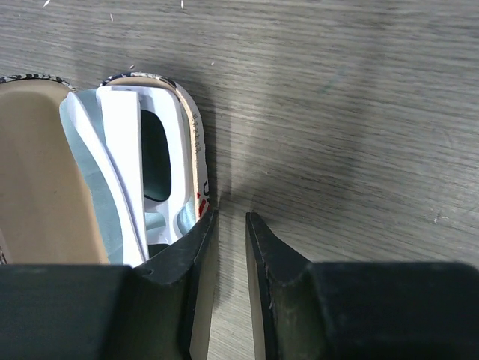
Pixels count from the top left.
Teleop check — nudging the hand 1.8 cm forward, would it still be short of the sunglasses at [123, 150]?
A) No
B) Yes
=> A)
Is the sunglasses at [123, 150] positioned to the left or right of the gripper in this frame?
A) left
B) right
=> A)
